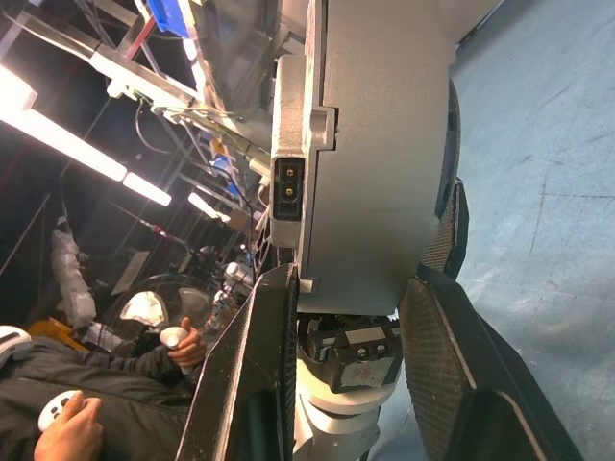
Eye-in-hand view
- is point (586, 118) further away than 70 centimetres from cam
- no
- Depth check: which is nearer the camera, point (504, 344) or point (315, 406)? Tell me briefly.
- Going with point (504, 344).
- What distance is point (393, 42) from the camera at? A rough figure will do. Tell me briefly.
- Somewhere near 8 centimetres.
- Check which of point (578, 409) and point (531, 34) is farther from the camera. Tell me briefly.
- Point (531, 34) is deeper.
- I want to know how far point (589, 267) is from the camera. A rough figure will do. Tell me briefly.
- 20 centimetres from the camera.
